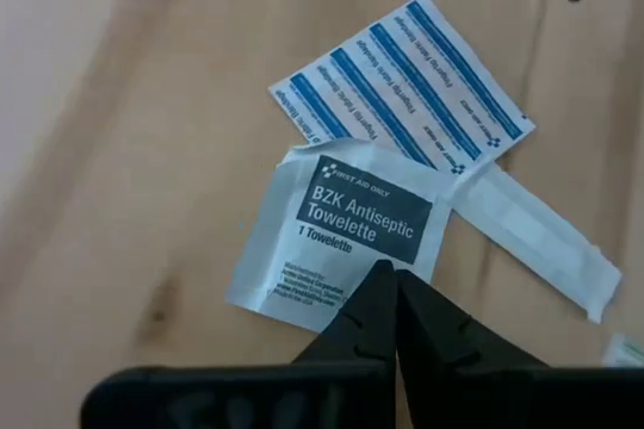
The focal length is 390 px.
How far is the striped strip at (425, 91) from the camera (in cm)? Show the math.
Physical size ~ 5.0 cm
Edge pixels: (374, 25), (476, 157)
Apparent size = sqrt((476 - 374)**2 + (157 - 25)**2) = 167 px
Distance from the camera = focal length * physical size / apparent size = 390 * 5.0 / 167 = 11.7 cm
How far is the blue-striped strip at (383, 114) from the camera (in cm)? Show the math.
Physical size ~ 4.2 cm
Edge pixels: (333, 51), (423, 164)
Apparent size = sqrt((423 - 333)**2 + (164 - 51)**2) = 144 px
Distance from the camera = focal length * physical size / apparent size = 390 * 4.2 / 144 = 11.4 cm
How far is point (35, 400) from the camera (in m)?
0.09
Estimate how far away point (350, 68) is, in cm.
11.1
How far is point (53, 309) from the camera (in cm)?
9.0
